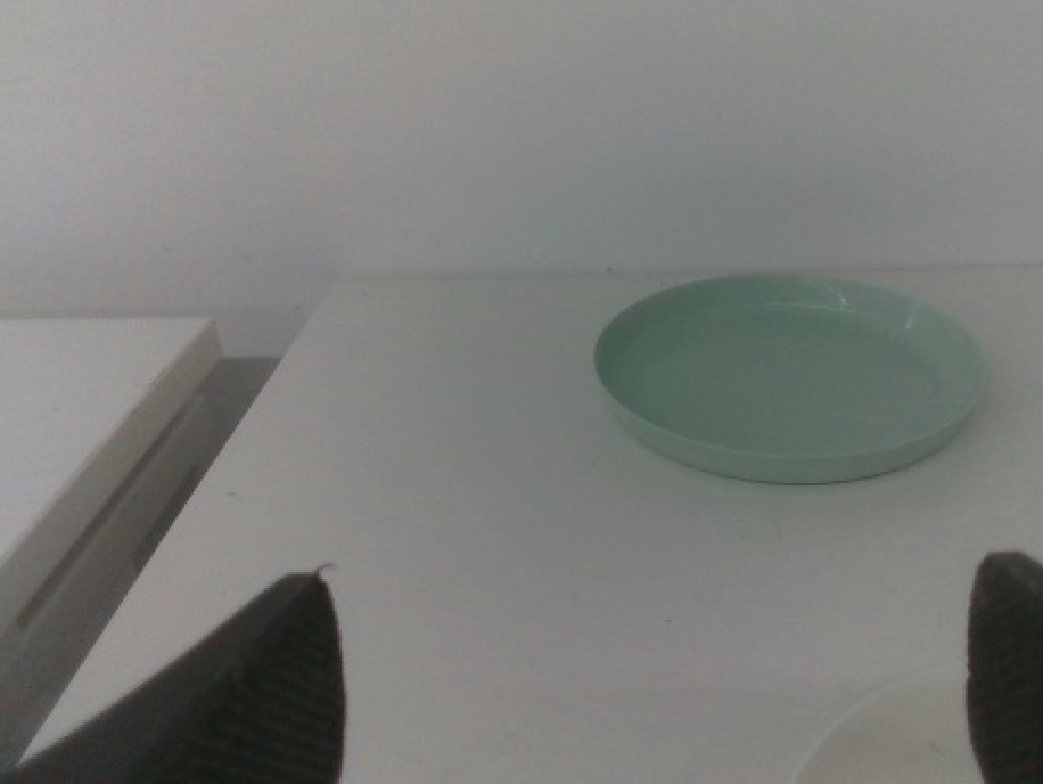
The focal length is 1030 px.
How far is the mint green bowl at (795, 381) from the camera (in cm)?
48.8
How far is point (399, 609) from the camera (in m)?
0.375
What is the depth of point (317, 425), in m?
0.491
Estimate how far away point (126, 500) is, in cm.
50.5
